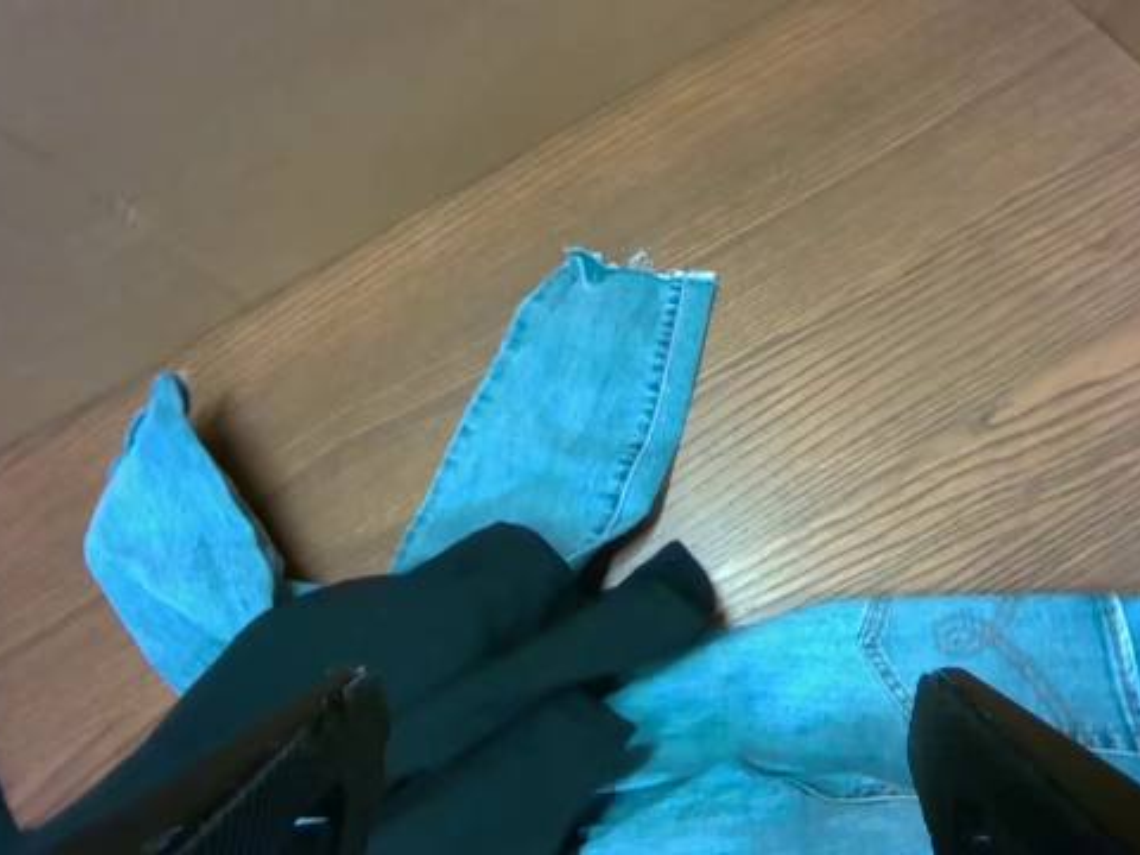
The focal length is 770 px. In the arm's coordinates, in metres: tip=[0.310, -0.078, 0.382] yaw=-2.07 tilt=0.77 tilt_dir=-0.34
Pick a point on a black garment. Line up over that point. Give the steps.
Black garment: at (492, 644)
Going straight down, the gripper lands at: (751, 693)
Gap right in the picture ≈ -0.140 m
Gap up in the picture ≈ 0.025 m
Picture right, in the arm's axes = (cos(yaw), sin(yaw)) = (cos(-2.07), sin(-2.07)) = (-0.479, -0.878)
Picture up, in the arm's axes = (-sin(yaw), cos(yaw)) = (0.878, -0.479)
Move = gap right · picture right + gap up · picture up = -0.140 · (-0.479, -0.878) + 0.025 · (0.878, -0.479) = (0.089, 0.111) m
New position = tip + move = (0.310, -0.078) + (0.089, 0.111) = (0.399, 0.033) m
Distance to move = √(0.089² + 0.111²) = 0.142 m
Lined up before the move (within 0.02 m)? 0.142 ≥ 0.02, so no
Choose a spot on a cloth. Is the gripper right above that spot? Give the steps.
Cloth: at (561, 454)
Going straight down, the gripper lands at: (751, 693)
Gap right in the picture ≈ -0.123 m
Gap up in the picture ≈ 0.155 m
Picture right, in the arm's axes = (cos(yaw), sin(yaw)) = (cos(-2.07), sin(-2.07)) = (-0.479, -0.878)
Picture up, in the arm's axes = (-sin(yaw), cos(yaw)) = (0.878, -0.479)
Move = gap right · picture right + gap up · picture up = -0.123 · (-0.479, -0.878) + 0.155 · (0.878, -0.479) = (0.195, 0.034) m
New position = tip + move = (0.310, -0.078) + (0.195, 0.034) = (0.505, -0.044) m
Distance to move = √(0.195² + 0.034²) = 0.198 m
Lined up (within 0.02 m)? 0.198 ≥ 0.02, so no
